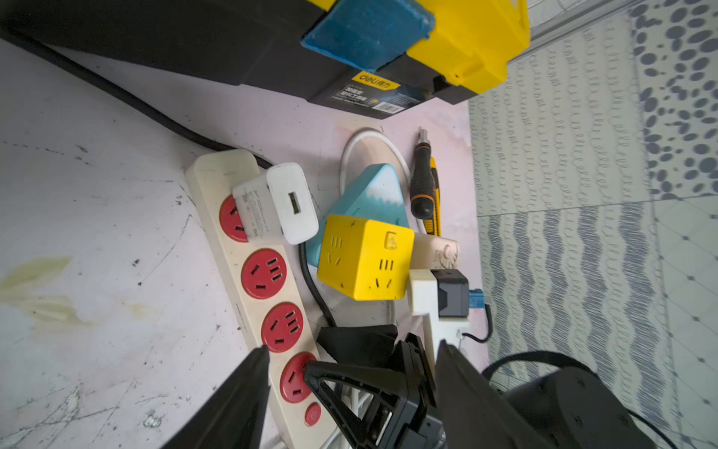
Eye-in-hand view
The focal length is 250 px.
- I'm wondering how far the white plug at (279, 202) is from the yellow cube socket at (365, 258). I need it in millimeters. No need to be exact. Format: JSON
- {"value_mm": 78}
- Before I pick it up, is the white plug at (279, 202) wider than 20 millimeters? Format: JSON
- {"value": true}
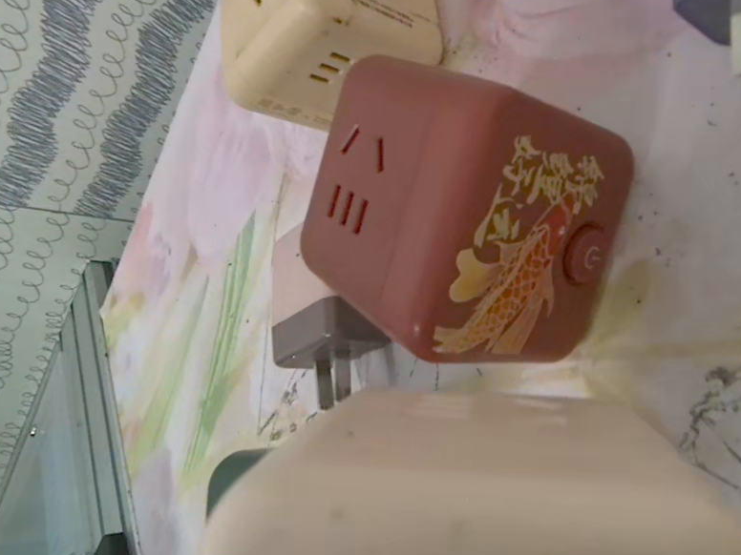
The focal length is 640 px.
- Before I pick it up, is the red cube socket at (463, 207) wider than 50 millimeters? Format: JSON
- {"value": true}
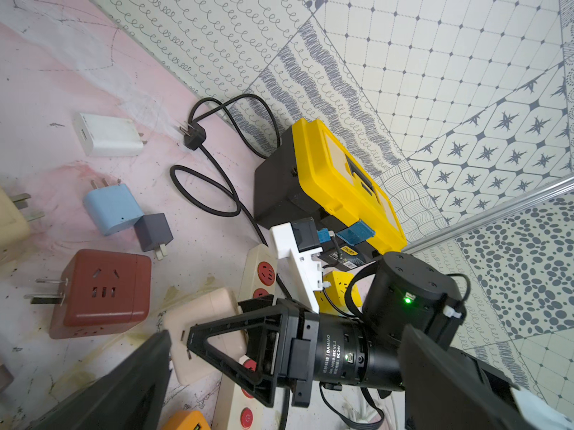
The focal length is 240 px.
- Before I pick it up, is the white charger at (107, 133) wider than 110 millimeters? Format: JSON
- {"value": false}
